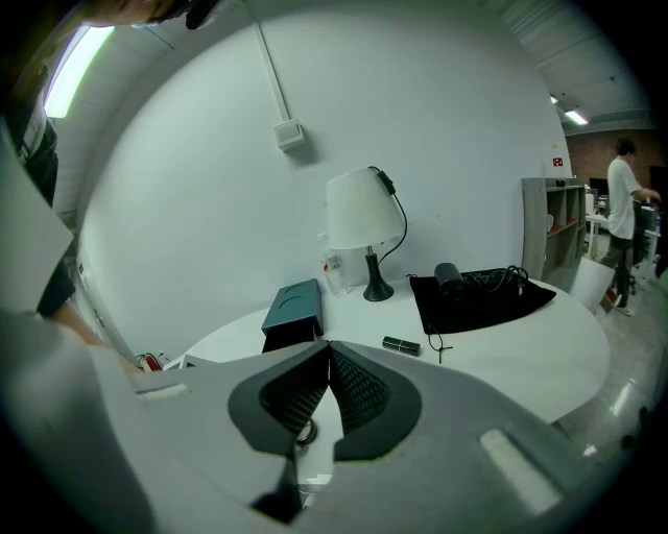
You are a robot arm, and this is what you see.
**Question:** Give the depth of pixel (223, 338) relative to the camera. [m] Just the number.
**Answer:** 0.479

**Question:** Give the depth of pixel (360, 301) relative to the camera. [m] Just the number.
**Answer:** 0.490

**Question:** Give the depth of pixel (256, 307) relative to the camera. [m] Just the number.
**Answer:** 0.645

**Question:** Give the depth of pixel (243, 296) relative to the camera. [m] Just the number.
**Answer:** 0.632

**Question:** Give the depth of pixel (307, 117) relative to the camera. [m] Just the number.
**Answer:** 0.420

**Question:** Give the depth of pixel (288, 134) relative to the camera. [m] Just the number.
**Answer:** 0.407

